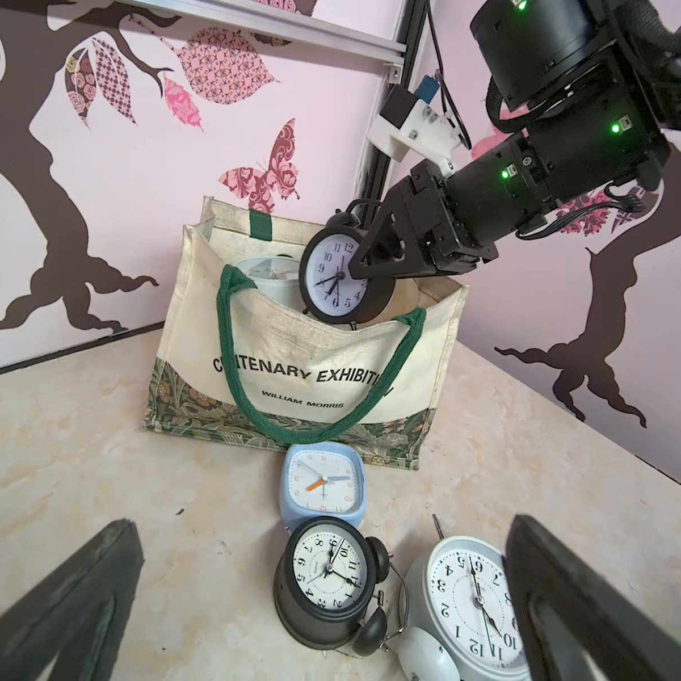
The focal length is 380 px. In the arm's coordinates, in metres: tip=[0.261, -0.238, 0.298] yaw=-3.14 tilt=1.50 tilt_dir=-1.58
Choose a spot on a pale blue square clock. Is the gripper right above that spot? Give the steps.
Pale blue square clock: pixel (323, 487)
Spot straight below the gripper: below the image
Offset right in the image ~ 0.049 m
Offset up in the image ~ 0.213 m
Image right, in the arm's axes = (cos(yaw), sin(yaw)) = (cos(-3.14), sin(-3.14)) = (-1.000, -0.002)
Image up, in the arm's axes = (-sin(yaw), cos(yaw)) = (0.002, -1.000)
Move = offset right * image right + offset up * image up = 0.049 * (-1.000, -0.002) + 0.213 * (0.002, -1.000) = (-0.049, -0.213) m
Target = tip + move = (0.261, -0.238) + (-0.049, -0.213) = (0.212, -0.451) m
Distance to move = sqrt((-0.049)**2 + (-0.213)**2) = 0.219 m
Lined up (within 0.02 m)? 0.219 >= 0.02, so no
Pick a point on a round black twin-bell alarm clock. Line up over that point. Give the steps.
Round black twin-bell alarm clock: pixel (333, 280)
Spot straight below the gripper: below the image
Offset right in the image ~ 0.025 m
Offset up in the image ~ 0.279 m
Image right, in the arm's axes = (cos(yaw), sin(yaw)) = (cos(-3.14), sin(-3.14)) = (-1.000, -0.002)
Image up, in the arm's axes = (-sin(yaw), cos(yaw)) = (0.002, -1.000)
Move = offset right * image right + offset up * image up = 0.025 * (-1.000, -0.002) + 0.279 * (0.002, -1.000) = (-0.024, -0.279) m
Target = tip + move = (0.261, -0.238) + (-0.024, -0.279) = (0.237, -0.517) m
Distance to move = sqrt((-0.024)**2 + (-0.279)**2) = 0.280 m
Lined up to begin with (within 0.02 m)? 0.280 >= 0.02, so no
